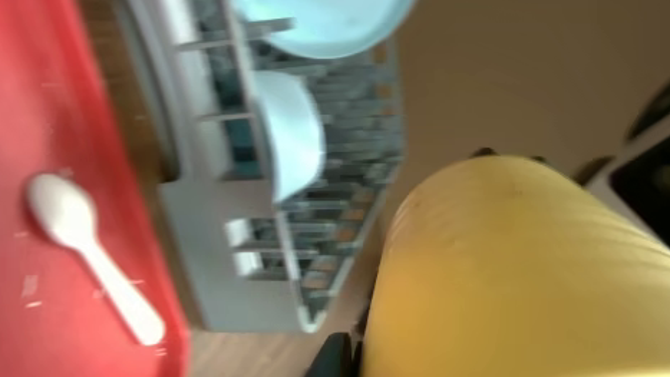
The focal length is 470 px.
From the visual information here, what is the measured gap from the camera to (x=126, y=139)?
1.173 ft

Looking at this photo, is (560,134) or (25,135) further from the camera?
(560,134)

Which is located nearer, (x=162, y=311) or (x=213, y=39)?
(x=213, y=39)

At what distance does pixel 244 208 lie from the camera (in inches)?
14.74

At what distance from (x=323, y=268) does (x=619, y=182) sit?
390 mm

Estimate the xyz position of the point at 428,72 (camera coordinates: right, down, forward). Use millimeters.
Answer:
(185, -230, 914)

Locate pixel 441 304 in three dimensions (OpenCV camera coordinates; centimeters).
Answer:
(1.7, 1.9, 7.4)

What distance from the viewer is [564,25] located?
2.636 ft

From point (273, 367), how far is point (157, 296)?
0.24 meters

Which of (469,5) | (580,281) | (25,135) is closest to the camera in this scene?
(580,281)

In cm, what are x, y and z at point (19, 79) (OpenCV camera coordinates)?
(-18.2, -6.3, 27.8)

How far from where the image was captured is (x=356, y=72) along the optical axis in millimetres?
747

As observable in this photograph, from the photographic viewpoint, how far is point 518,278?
72 millimetres

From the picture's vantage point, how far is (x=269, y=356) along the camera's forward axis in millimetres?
559

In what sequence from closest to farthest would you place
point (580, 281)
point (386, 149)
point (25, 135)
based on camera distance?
point (580, 281)
point (25, 135)
point (386, 149)

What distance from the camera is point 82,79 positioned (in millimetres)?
309

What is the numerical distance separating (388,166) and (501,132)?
11.83 inches

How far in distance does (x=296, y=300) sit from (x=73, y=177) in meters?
0.20

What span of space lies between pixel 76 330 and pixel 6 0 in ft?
0.66

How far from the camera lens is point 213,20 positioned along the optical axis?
0.32 m

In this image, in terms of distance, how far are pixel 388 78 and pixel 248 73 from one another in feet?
1.59

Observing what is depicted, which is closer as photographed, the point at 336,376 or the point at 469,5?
the point at 336,376

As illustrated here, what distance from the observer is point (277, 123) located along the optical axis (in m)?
0.34
